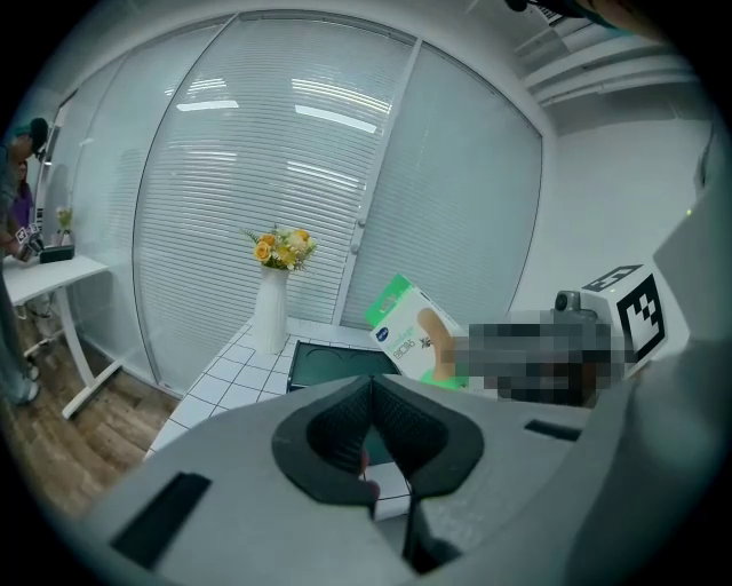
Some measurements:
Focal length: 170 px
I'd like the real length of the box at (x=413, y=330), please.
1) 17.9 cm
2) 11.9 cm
2
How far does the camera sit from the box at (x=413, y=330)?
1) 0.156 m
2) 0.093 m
1
